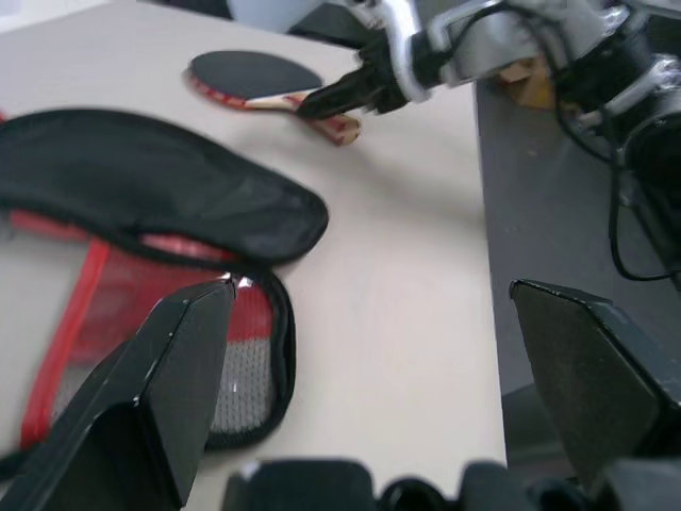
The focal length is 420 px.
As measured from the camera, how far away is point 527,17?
295 millimetres

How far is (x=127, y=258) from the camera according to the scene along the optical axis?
250 mm

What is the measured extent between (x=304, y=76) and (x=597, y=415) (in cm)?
52.9

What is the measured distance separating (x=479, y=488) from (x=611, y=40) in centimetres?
33.3

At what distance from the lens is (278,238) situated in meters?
0.292

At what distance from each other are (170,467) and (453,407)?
0.194 m

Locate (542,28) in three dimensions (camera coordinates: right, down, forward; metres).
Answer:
(0.143, -0.163, 0.294)

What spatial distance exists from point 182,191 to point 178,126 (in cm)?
10.8

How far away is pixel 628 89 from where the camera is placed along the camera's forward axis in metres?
0.288

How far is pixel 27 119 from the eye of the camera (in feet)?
1.164

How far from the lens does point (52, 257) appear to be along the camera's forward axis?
257 mm

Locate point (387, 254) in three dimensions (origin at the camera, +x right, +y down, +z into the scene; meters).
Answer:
(0.035, -0.002, 0.310)

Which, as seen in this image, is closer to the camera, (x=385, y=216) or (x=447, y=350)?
(x=447, y=350)

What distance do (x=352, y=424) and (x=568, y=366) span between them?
0.502ft

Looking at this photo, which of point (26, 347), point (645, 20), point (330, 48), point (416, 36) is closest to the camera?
point (26, 347)

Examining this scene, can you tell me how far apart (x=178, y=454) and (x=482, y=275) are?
27.7 cm

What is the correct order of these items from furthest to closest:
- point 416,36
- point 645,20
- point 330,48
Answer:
point 330,48 > point 416,36 > point 645,20

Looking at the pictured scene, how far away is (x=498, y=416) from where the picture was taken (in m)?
0.230

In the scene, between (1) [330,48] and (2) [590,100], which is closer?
(2) [590,100]

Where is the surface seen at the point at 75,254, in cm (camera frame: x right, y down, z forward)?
(-16.6, -0.1, 26.0)

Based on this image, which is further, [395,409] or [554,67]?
[554,67]

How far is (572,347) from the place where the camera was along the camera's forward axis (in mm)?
79

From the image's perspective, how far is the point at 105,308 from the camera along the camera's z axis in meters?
0.227
